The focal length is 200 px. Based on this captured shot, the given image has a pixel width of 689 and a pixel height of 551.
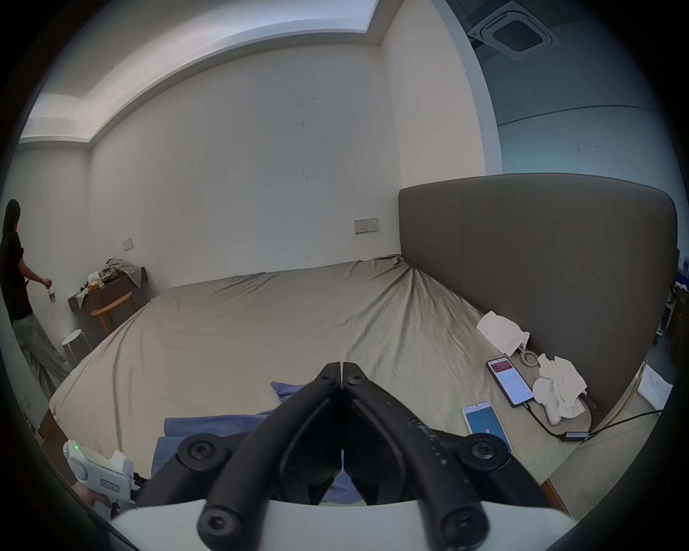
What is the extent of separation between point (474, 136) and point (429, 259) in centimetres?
65.9

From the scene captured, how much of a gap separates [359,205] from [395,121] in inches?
28.51

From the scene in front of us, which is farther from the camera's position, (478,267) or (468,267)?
(468,267)

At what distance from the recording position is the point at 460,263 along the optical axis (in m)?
0.761

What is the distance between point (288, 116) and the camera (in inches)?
43.64

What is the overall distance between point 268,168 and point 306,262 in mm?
728

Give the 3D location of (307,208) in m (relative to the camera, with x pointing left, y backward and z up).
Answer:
(0.257, -1.345, 0.466)

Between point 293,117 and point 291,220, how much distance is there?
30.06 inches

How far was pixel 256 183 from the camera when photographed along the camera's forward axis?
4.067 feet

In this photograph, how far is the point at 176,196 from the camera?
3.797ft

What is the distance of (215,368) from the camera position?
52.3 cm

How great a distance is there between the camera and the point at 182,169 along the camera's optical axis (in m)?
1.100

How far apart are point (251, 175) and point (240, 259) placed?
621 mm

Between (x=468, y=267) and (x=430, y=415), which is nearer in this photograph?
(x=430, y=415)

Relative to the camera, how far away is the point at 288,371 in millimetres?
521

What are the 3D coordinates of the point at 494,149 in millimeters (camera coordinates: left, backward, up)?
(-588, -554, 500)

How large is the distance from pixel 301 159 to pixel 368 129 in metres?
0.521

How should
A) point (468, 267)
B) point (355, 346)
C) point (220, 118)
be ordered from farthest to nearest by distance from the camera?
1. point (220, 118)
2. point (468, 267)
3. point (355, 346)

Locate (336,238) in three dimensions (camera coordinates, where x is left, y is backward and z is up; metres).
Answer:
(0.060, -1.435, 0.266)

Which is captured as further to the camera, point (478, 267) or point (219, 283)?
point (219, 283)

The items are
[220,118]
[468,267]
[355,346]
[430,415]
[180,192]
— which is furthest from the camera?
[180,192]

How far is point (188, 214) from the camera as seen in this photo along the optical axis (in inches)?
48.13

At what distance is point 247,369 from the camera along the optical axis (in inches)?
20.74
